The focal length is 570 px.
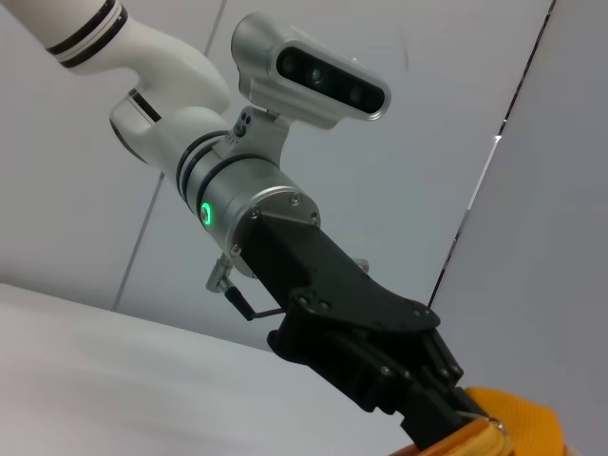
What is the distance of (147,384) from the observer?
0.542 m

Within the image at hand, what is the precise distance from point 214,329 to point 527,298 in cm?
39.2

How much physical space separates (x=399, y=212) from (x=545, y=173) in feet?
0.620

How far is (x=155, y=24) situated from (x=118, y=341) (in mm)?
351

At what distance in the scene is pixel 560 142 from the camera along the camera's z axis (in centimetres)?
71.8

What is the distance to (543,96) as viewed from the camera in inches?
30.13

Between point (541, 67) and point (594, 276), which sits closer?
point (594, 276)

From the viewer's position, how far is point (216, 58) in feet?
2.218

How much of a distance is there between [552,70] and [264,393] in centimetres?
55.0

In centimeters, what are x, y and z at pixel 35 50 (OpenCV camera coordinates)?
(-29.3, -19.1, 62.0)

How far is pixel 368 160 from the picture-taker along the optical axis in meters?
0.758

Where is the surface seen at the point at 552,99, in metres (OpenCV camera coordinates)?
(0.313, -0.168, 0.751)

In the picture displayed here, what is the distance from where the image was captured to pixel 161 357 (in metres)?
0.611

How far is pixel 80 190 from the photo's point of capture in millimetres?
669

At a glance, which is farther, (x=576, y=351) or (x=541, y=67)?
(x=541, y=67)

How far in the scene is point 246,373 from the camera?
655 mm
